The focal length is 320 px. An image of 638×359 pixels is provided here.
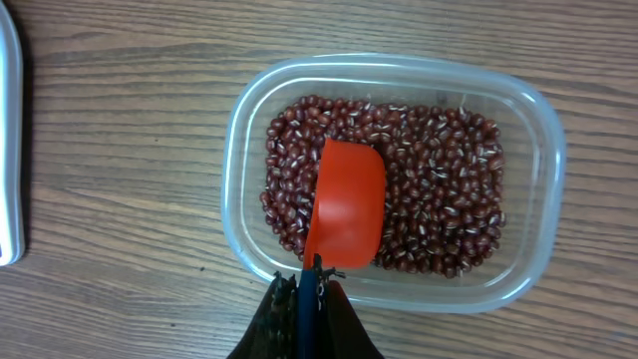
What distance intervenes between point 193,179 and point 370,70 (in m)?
0.153

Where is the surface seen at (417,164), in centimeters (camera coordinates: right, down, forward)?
(5.5, -0.8, 17.7)

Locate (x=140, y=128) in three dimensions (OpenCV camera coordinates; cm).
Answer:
(-13.1, -3.7, 23.9)

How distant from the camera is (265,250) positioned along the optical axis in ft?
0.562

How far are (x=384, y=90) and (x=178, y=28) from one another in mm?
162

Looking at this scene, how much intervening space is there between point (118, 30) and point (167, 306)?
0.209 meters

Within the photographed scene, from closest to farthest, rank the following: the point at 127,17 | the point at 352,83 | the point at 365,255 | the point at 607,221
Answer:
the point at 365,255 < the point at 352,83 < the point at 607,221 < the point at 127,17

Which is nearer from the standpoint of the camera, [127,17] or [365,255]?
[365,255]

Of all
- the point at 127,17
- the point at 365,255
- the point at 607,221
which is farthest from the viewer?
the point at 127,17

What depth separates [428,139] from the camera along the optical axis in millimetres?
178

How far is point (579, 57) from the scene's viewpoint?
0.208 metres

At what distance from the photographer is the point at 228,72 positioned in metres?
0.230

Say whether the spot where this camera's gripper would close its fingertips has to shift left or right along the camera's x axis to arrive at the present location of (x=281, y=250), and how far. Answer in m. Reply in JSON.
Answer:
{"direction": "left", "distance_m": 0.019}

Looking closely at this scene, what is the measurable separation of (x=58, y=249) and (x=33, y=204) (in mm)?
40

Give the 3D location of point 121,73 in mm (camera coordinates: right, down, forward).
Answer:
(-144, -77, 237)

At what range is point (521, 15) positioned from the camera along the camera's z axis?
0.687 ft

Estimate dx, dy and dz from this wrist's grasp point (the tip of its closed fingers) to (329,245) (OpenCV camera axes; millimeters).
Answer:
(6, -7, 39)

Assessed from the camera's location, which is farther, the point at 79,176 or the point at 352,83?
the point at 79,176

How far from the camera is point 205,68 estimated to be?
0.231 metres

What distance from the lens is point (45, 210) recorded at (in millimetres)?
250

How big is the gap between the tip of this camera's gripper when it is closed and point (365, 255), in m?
0.050

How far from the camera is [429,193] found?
17.6 cm

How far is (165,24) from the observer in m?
0.232

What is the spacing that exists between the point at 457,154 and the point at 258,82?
0.362 feet

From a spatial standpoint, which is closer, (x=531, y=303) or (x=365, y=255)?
(x=365, y=255)

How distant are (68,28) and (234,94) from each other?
0.450 feet

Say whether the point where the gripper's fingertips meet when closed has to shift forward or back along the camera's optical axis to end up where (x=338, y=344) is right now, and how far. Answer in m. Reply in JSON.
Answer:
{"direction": "back", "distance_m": 0.035}
